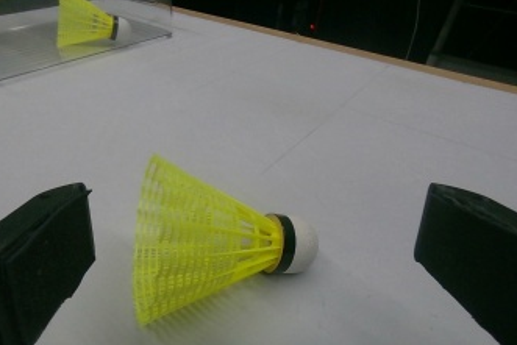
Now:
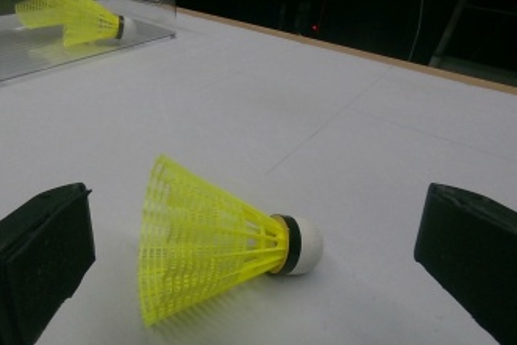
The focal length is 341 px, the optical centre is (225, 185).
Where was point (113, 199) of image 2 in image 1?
[108, 199]
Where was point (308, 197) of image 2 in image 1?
[304, 196]
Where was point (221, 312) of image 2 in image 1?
[216, 312]
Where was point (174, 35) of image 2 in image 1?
[170, 34]
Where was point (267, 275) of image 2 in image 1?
[262, 274]
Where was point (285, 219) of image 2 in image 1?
[279, 218]
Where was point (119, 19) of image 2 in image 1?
[113, 19]
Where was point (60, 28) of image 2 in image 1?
[55, 29]
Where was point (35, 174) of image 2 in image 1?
[30, 174]
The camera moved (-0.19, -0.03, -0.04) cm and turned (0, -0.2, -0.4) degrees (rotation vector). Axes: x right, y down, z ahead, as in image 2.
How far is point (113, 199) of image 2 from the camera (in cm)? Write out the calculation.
Match in image 1: (108, 199)
Lens distortion: small
Without the rotation = (108, 199) rotated by (0, 0.2, 0.4) degrees = (109, 198)
Shift in x = 109 - 113 = -4 px, too small to triangulate
Depth by eye ≈ 19.5 cm
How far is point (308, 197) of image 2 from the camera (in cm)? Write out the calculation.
Match in image 1: (304, 196)
Lens distortion: small
Without the rotation = (304, 196) rotated by (0, 0.2, 0.4) degrees = (305, 197)
Shift in x = 305 - 308 = -3 px, too small to triangulate
Depth by eye ≈ 20.5 cm
